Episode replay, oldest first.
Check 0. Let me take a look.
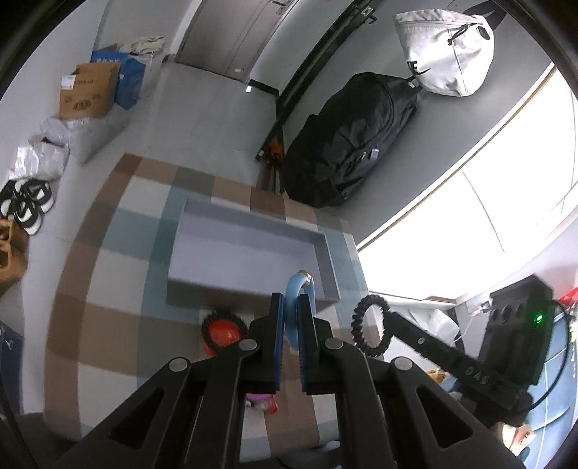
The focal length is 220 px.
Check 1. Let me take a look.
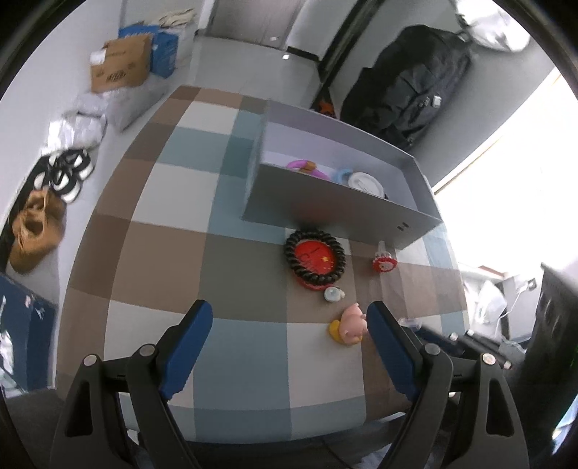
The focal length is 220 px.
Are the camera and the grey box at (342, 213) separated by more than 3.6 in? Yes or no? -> yes
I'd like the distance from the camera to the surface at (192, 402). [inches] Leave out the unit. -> 3.9
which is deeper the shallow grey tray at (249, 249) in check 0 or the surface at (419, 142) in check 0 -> surface at (419, 142) in check 0
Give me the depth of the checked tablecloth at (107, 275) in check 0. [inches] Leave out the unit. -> 6.8
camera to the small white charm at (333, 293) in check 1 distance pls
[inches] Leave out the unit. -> 6.5
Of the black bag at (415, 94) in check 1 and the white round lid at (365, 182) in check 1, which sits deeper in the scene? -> black bag
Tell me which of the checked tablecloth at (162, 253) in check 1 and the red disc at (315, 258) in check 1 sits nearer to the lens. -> checked tablecloth
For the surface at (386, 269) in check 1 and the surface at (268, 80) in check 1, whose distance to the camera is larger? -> surface at (268, 80) in check 1
